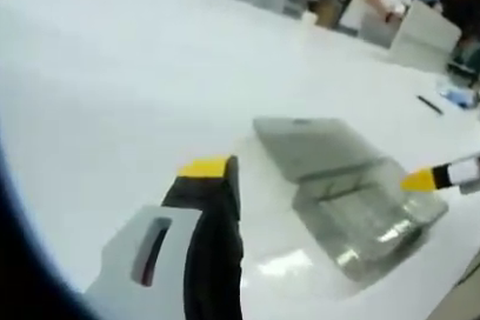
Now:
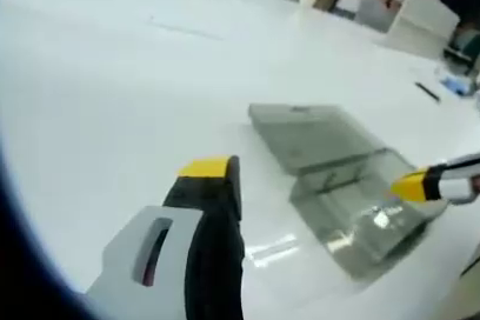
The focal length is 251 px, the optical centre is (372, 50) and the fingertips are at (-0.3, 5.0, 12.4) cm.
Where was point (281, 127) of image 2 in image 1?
[284, 139]
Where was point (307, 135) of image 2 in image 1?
[309, 146]
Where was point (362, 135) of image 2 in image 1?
[363, 146]
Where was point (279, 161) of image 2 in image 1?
[281, 171]
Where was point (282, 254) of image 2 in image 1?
[283, 256]
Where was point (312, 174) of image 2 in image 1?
[313, 182]
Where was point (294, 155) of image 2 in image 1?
[296, 165]
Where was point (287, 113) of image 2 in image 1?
[290, 126]
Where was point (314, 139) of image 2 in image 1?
[316, 150]
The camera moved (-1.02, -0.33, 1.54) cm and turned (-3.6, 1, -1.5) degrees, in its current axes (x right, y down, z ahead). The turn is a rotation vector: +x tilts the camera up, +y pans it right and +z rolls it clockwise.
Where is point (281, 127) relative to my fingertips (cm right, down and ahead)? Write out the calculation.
In image 1: (284, 139)
Lens distortion: too large to triangulate
Estimated depth ~ 29.7 cm
Right of the camera ~ -11.7 cm
Down from the camera ~ 9.9 cm
From the fingertips = (right, down, depth) - fingertips = (-11.7, 9.9, 29.7) - (-0.3, 5.0, 12.4) = (-11.4, 4.9, 17.3) cm
Between the fingers? no
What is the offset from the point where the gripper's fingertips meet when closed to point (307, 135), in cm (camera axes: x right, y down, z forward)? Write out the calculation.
In image 1: (309, 146)
Lens distortion: small
Without the rotation = (309, 146) rotated by (3.6, -1, 1.5) degrees = (303, 127)
Parallax in y = 127 - 135 = -8 px, too small to triangulate
Estimated depth ~ 31.2 cm
Right of the camera ~ -8.7 cm
Down from the camera ~ 11.3 cm
From the fingertips = (right, down, depth) - fingertips = (-8.7, 11.3, 31.2) - (-0.3, 5.0, 12.4) = (-8.4, 6.3, 18.8) cm
Between the fingers? no
